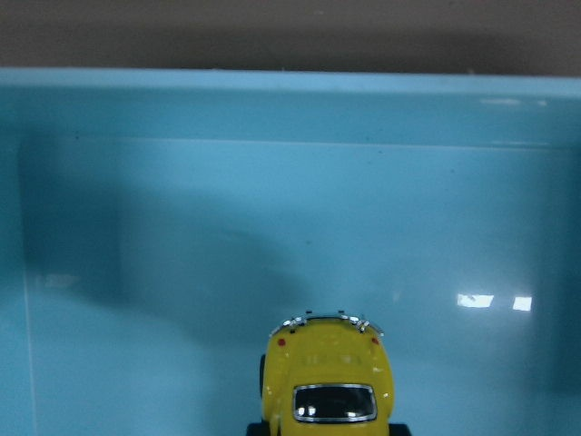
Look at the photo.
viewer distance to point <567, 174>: 8.1 inches
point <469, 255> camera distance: 8.3 inches
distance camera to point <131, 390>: 9.0 inches
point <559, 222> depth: 8.2 inches
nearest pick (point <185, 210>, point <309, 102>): point <309, 102>
